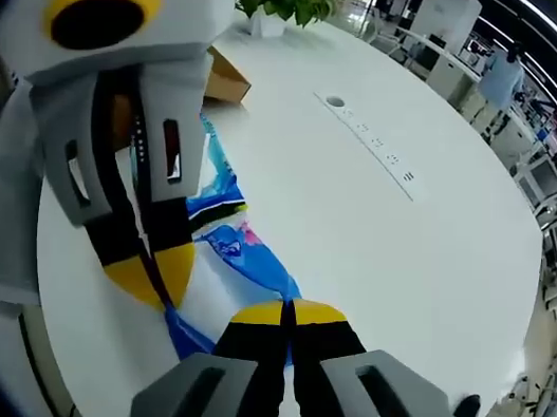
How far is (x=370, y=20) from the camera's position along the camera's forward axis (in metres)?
3.18

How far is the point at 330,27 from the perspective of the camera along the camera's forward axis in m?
0.82

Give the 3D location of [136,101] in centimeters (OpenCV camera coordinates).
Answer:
(-5.7, -4.2, 6.8)

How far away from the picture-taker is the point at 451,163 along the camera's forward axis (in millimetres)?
381

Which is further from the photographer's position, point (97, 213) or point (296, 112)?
point (296, 112)

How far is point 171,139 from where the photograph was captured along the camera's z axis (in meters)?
0.08

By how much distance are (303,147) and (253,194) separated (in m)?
0.12

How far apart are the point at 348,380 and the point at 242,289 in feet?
0.30

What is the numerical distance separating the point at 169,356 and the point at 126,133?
0.982 feet

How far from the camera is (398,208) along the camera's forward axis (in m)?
0.29

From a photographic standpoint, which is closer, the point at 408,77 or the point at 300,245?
the point at 300,245

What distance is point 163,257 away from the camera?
0.311 feet

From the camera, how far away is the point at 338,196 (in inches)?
11.25

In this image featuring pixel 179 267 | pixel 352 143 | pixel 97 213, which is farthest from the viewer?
pixel 352 143

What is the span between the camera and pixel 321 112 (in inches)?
14.91

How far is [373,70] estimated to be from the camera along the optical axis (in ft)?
1.85

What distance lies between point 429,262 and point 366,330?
139 mm

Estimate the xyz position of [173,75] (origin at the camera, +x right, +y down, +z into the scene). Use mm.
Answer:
(-40, -49, 65)

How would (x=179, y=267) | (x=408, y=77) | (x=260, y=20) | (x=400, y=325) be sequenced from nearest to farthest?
(x=179, y=267) → (x=400, y=325) → (x=260, y=20) → (x=408, y=77)

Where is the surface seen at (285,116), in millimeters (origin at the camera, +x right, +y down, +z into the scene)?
(12, -156, 357)

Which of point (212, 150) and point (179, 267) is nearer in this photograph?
point (179, 267)

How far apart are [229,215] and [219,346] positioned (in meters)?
0.19
